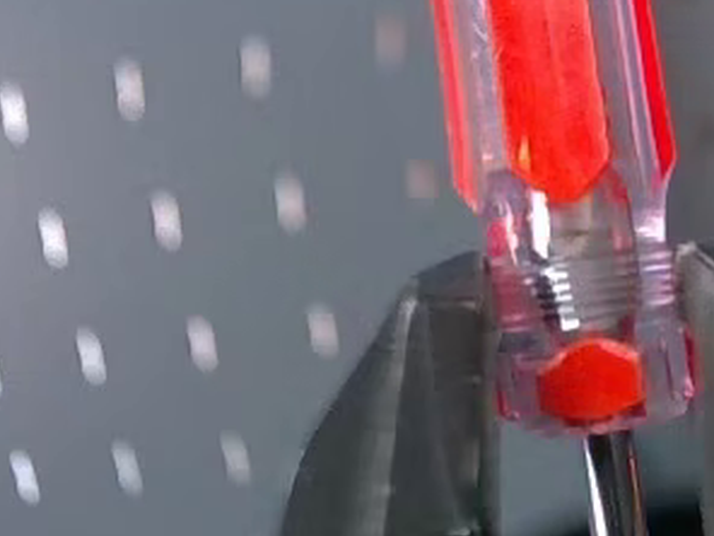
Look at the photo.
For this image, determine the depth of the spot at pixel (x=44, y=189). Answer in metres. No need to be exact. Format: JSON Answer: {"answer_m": 0.19}
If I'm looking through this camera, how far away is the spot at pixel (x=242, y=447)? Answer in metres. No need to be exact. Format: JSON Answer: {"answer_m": 0.19}
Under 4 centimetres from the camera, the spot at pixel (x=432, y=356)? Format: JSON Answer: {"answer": false}
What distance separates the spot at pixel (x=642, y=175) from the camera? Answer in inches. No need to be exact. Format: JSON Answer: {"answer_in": 4}
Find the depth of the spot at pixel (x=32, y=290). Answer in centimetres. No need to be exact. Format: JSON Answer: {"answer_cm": 20}
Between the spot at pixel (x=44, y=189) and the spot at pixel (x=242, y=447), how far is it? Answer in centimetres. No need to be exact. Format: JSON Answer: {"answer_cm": 6}
